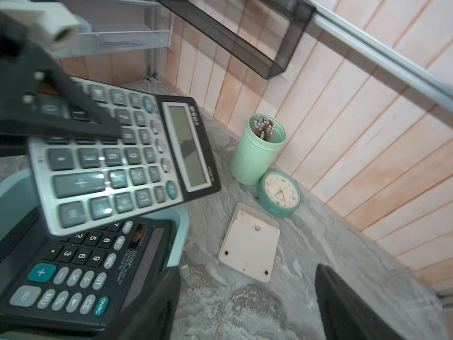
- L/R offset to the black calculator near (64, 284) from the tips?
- The arm's lateral step to align the jaws with the black calculator near (64, 284) is 213mm to the left.
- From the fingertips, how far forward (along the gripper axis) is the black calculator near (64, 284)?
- In the pointing direction, the distance still to close between the jaws and the black calculator near (64, 284) is 75mm.
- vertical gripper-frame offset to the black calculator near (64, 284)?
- The up/down move of the end effector in its own frame that lines it up with the black calculator near (64, 284) is 122mm down.
